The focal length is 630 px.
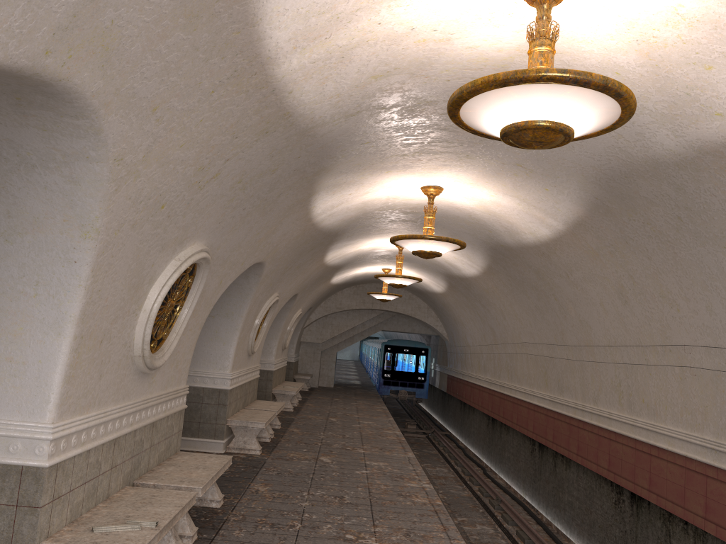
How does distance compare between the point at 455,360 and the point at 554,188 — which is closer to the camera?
the point at 554,188

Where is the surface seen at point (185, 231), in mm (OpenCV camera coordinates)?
(-1426, -322, 5047)

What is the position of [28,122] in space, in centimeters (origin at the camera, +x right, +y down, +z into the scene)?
(-161, -72, 303)

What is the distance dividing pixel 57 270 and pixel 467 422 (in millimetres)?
16984

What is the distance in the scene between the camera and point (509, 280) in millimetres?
11694

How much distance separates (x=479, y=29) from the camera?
4.10 meters

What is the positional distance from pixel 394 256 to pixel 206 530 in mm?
10024

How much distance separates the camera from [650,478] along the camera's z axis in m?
7.63

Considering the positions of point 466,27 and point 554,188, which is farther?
point 554,188

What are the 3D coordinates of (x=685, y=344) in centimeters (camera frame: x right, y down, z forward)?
(347, 78, 678)

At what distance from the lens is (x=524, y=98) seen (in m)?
3.19

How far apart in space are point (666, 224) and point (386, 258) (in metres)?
9.92

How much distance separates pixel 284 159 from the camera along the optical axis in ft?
18.1

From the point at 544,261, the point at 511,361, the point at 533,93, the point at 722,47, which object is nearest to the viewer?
the point at 533,93

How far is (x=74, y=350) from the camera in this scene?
13.1 ft

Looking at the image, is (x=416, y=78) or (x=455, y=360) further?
(x=455, y=360)

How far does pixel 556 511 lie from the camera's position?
11011mm

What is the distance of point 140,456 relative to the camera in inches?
224

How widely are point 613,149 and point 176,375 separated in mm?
4831

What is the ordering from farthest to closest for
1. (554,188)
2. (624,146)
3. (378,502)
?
(378,502), (554,188), (624,146)

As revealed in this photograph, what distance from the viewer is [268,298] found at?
11115mm

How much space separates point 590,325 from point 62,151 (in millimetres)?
7836

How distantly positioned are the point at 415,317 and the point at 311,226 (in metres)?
14.1
